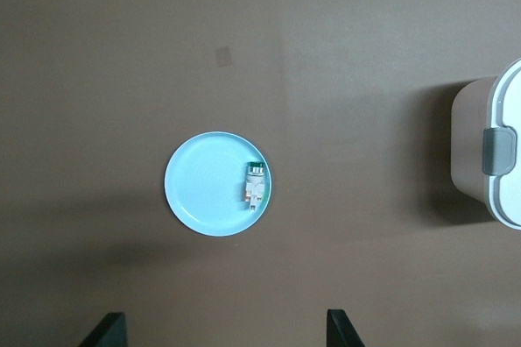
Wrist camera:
> What's the move from fingertips to the component at (255, 185), per gripper axis? Answer in centimeters. No need to be exact.
Right 2 cm, up 3 cm and forward 41 cm.
